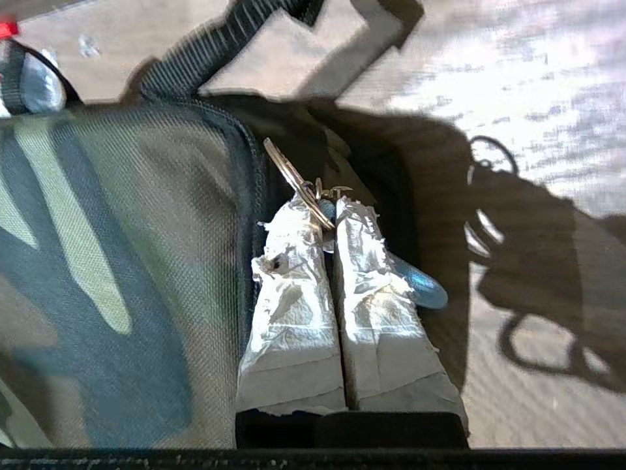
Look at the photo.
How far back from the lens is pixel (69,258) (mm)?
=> Close to 175 mm.
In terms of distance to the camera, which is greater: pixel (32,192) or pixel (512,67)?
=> Pixel (512,67), by depth.
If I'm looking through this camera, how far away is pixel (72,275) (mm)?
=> It's 176 mm away.
